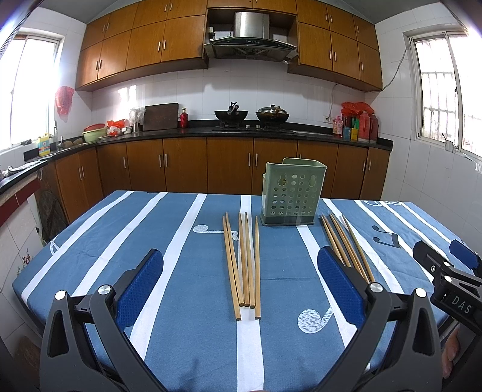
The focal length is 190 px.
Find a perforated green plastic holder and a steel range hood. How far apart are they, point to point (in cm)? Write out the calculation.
Perforated green plastic holder: at (290, 192), depth ~ 38.6 cm
Steel range hood: at (251, 36), depth ~ 129.9 cm
Gap in the image plane ~ 152.0 cm
Depth gap = 129.9 - 38.6 = 91.3 cm
Straight-line distance = sqrt(gap in the image plane**2 + depth gap**2) = sqrt(152.0**2 + 91.3**2) = 177.3 cm
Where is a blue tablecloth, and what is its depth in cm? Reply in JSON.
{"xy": [126, 241], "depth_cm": 32.2}
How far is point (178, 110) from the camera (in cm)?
180.2
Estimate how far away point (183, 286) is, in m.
0.242
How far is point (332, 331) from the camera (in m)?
0.168
